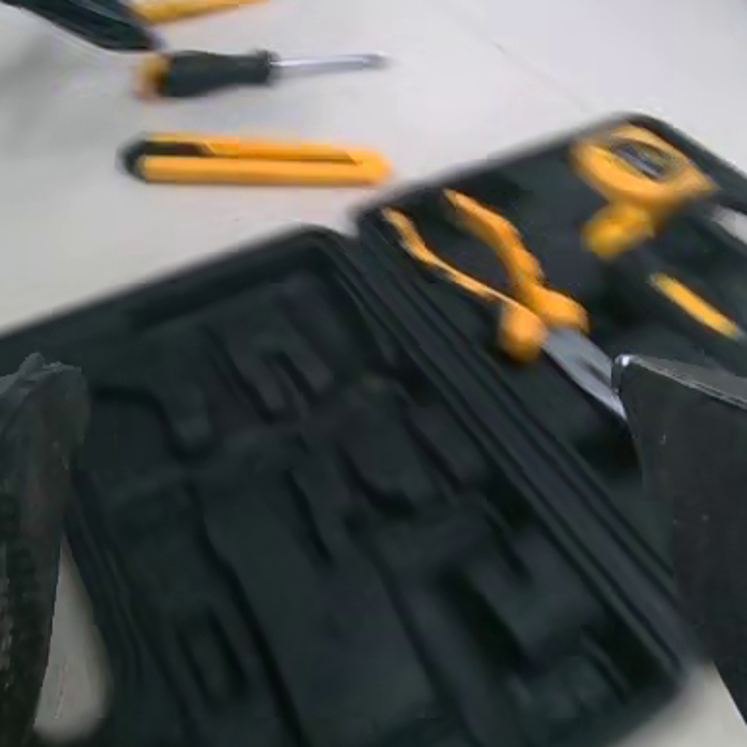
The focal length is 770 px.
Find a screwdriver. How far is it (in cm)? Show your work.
Pixel: (169, 72)
Edges: (139, 79), (364, 54)
Size in the image = sqrt((364 - 139)**2 + (79 - 54)**2) = 226 px
Physical size ~ 14.6 cm
Distance = focal length * physical size / size in the image = 770 * 14.6 / 226 = 49.7 cm
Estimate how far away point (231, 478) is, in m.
0.277
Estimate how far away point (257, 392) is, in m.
0.298
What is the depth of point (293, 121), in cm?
45.1
